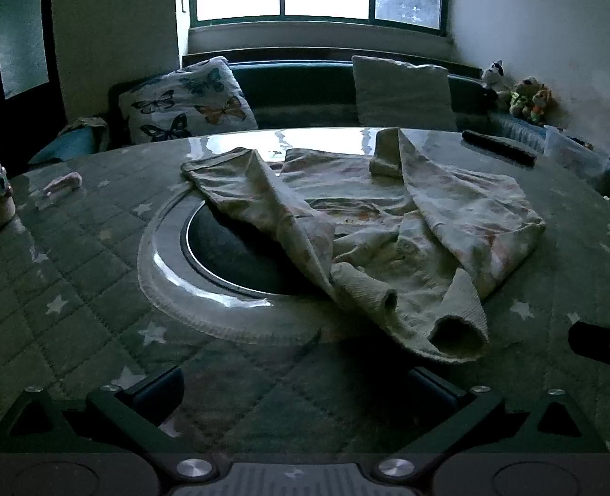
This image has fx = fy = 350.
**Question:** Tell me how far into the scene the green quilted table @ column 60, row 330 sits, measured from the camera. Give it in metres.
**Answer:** 0.210

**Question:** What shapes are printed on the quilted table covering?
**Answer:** The quilted table covering has pale stars printed on it.

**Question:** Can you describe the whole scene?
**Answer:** A crumpled, light-coloured piece of fabric lies on a round table with a quilted covering, partly over a dark round area with a pale rim. Behind the table there is a dark sofa with cushions and some soft toys, under a bright window. The gripper's dark jaws show along the bottom of the view.

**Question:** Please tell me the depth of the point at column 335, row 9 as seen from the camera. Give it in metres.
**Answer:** 2.247

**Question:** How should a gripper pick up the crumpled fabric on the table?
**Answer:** Pinch a raised fold of the fabric gently and lift it slowly, so that it doesn't drag the table covering along with it.

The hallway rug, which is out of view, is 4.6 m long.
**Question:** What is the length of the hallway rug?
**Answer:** The hallway rug is 4.6 m long.

